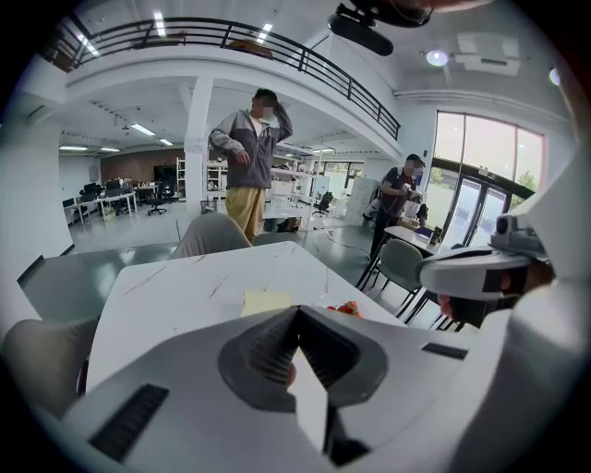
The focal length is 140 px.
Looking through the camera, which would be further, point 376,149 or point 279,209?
point 376,149

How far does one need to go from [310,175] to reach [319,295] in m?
2.417

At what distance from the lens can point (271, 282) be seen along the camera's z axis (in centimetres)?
38.4

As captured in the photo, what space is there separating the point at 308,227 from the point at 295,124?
8.698ft

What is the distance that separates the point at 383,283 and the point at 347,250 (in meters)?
0.951

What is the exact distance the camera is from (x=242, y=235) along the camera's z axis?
0.745 m

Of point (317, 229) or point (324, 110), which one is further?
point (317, 229)

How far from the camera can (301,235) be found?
279.7 centimetres

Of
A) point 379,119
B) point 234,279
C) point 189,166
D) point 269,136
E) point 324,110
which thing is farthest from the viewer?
point 379,119

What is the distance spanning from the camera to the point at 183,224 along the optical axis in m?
1.751

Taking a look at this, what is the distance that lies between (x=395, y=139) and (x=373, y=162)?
1.069 meters

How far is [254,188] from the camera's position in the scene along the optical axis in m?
1.088

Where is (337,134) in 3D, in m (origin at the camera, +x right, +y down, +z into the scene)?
(1.173, -2.887, 3.310)

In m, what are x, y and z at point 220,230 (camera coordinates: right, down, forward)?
(-0.410, -0.035, 0.703)

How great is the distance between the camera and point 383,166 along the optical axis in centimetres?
395.1

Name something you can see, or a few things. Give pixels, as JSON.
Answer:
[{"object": "bread", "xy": [266, 301]}]

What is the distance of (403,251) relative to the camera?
843 mm

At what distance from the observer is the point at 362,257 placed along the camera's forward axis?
2275mm
